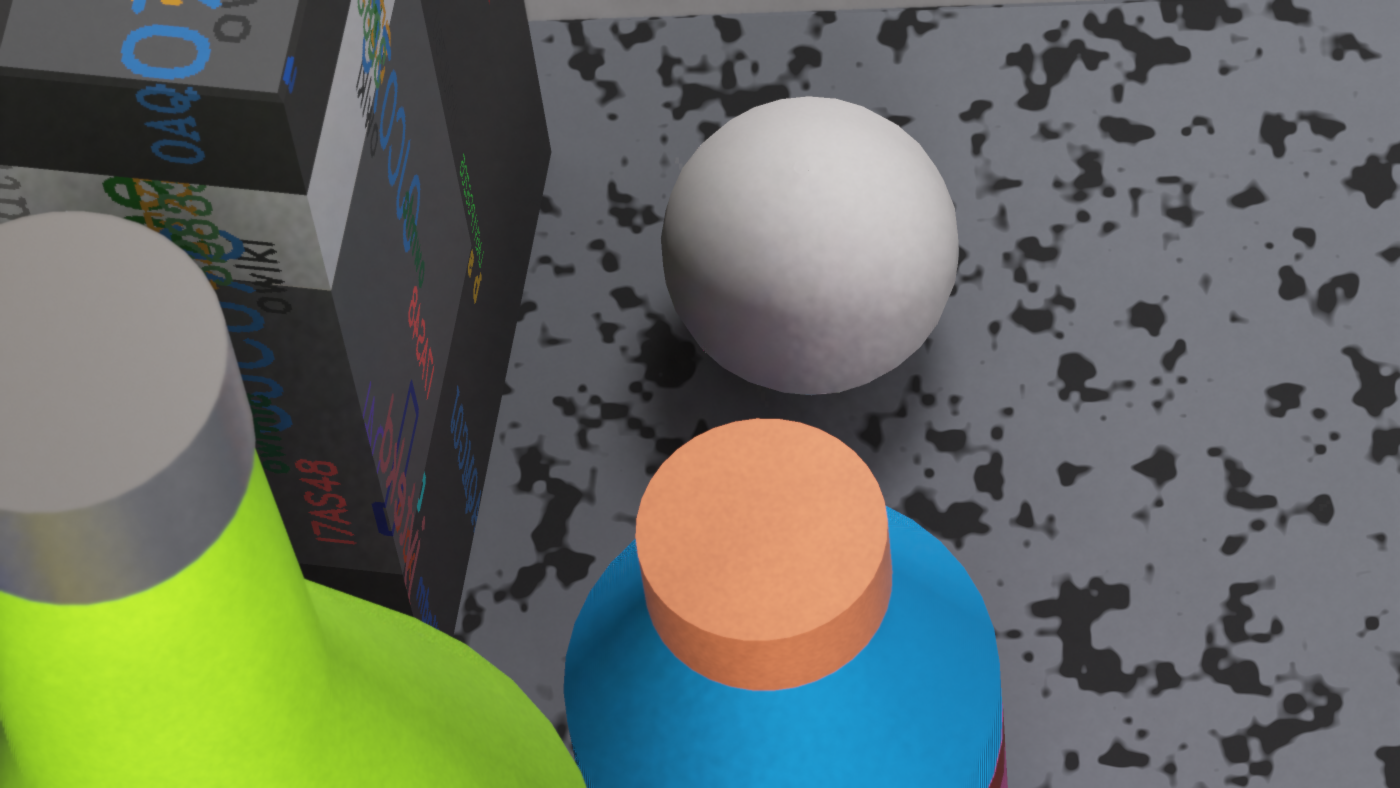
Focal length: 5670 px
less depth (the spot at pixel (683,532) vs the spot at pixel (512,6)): The spot at pixel (683,532).
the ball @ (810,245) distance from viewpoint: 79.3cm.
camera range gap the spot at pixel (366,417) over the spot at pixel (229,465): 24.1cm.
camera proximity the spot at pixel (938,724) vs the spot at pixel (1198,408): The spot at pixel (938,724).
